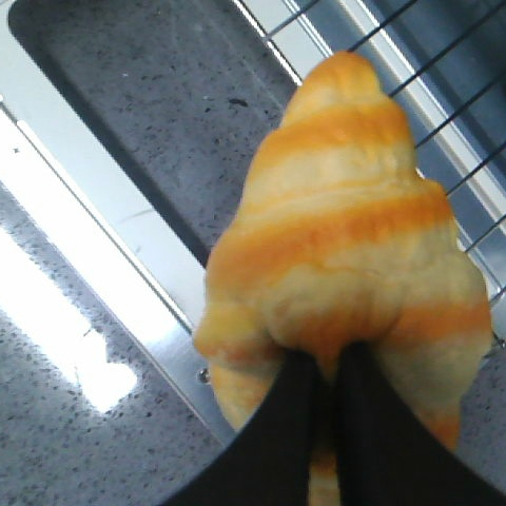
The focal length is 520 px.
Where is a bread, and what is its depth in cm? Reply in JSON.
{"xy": [336, 253], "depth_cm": 12.1}
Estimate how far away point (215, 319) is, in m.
0.128
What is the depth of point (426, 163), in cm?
25.9
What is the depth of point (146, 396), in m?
0.251
